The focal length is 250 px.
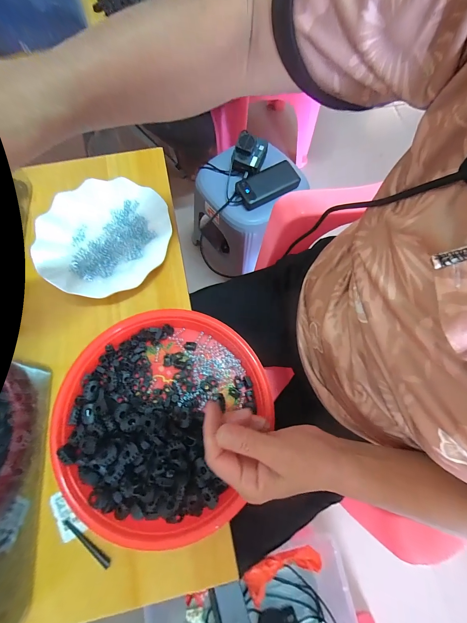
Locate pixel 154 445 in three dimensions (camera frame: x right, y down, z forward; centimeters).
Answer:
(-8.4, 14.3, 27.1)

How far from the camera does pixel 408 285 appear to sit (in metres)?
0.200

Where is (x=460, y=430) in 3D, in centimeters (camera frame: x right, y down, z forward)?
(16.4, 8.6, 18.3)

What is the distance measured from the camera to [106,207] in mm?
379

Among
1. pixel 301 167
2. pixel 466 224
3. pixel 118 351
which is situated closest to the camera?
pixel 466 224

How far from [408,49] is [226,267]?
734mm

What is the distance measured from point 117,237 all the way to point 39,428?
25.7 centimetres

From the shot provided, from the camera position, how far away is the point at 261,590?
479mm

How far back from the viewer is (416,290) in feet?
0.642

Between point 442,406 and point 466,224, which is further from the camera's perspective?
point 442,406

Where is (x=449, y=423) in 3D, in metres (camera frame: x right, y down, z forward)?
(0.160, 0.083, 0.187)

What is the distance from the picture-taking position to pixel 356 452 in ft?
0.775

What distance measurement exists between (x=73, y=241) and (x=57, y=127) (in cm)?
22.3

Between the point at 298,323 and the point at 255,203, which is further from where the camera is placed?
the point at 255,203

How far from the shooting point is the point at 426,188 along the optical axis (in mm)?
184

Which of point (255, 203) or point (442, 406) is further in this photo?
point (255, 203)

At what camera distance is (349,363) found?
0.270 metres

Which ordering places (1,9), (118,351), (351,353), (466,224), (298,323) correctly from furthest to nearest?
(1,9) → (298,323) → (118,351) → (351,353) → (466,224)

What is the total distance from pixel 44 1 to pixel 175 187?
23.80 inches

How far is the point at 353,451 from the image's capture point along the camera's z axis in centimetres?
23.7

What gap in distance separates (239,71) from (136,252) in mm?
237

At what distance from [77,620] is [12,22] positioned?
2.852 ft

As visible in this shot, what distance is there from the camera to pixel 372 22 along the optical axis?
0.516ft
